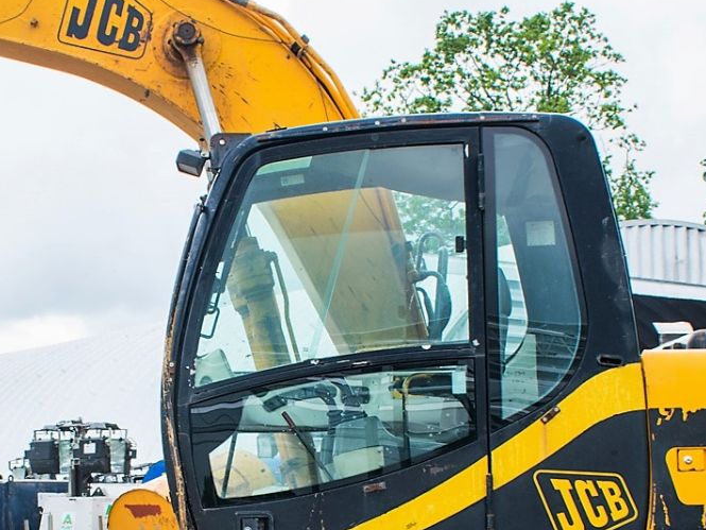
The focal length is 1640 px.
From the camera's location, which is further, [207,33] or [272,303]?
[207,33]

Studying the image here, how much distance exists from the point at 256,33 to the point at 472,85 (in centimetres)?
3112

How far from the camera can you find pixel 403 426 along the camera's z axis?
19.6 ft

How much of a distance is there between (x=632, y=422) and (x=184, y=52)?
263 centimetres

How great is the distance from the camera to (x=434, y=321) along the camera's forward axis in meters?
6.02

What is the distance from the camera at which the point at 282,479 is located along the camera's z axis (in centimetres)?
596

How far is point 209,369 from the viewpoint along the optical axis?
6025 millimetres

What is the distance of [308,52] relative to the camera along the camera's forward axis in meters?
7.41

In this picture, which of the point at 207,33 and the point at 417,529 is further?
the point at 207,33

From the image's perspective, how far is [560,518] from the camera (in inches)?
234

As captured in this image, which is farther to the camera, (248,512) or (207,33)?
(207,33)

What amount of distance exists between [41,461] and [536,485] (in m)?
23.8

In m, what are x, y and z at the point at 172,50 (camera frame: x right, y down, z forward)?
(-0.80, -0.95, 7.30)

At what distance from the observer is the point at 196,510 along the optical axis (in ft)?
19.5

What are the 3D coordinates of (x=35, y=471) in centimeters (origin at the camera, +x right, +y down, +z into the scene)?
(-564, 366, 2869)

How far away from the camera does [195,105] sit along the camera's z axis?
7.30m

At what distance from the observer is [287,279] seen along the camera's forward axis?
19.9ft

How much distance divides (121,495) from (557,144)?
1530cm

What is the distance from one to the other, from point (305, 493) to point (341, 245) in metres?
0.92

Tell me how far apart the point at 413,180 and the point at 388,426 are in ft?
3.05

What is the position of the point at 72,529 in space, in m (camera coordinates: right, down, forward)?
(-3.91, 3.70, 22.57)
